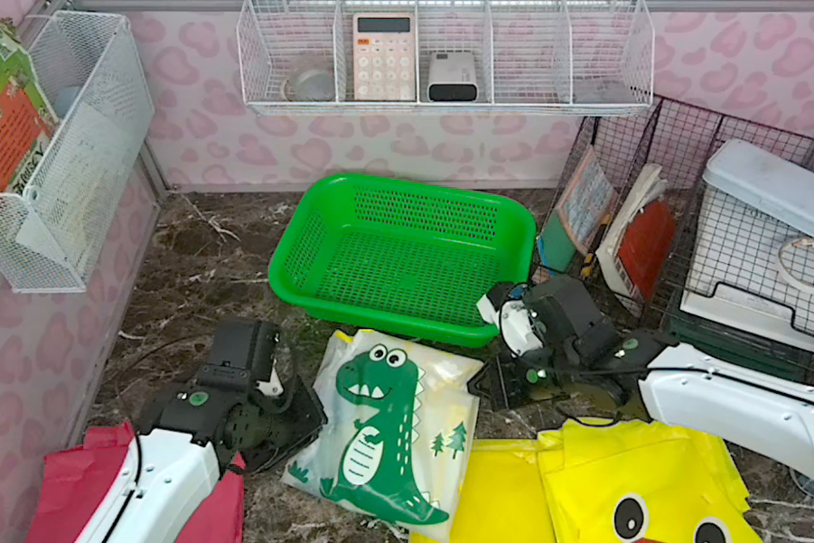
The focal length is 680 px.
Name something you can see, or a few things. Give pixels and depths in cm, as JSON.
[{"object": "white wire shelf", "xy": [350, 37], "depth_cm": 95.0}, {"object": "colourful picture book", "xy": [586, 202], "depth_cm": 110.5}, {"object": "small grey white device", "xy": [451, 79], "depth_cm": 93.7}, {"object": "pink white calculator", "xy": [385, 46], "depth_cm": 95.4}, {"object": "white plastic lidded box", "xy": [769, 234], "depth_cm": 88.7}, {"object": "red white booklet", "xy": [634, 256], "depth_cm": 103.3}]
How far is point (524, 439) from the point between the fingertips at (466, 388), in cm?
13.5
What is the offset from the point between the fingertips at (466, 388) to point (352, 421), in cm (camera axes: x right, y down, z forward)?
-13.9, 3.4, -3.0
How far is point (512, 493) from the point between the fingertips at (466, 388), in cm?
15.0
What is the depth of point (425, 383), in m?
0.840
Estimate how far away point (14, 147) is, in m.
0.776
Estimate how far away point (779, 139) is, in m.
0.967
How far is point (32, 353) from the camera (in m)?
0.920
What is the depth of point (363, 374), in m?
0.857
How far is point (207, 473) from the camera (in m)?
0.540
